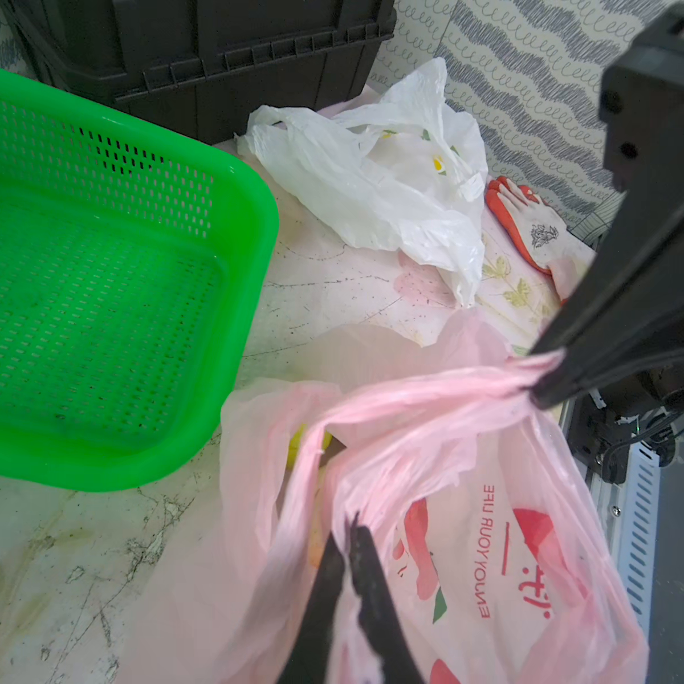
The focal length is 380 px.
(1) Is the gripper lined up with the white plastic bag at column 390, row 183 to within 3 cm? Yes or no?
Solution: No
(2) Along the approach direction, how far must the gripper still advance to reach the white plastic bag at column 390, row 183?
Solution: 35.7 cm
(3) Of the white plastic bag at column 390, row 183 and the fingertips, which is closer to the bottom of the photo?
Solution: The fingertips
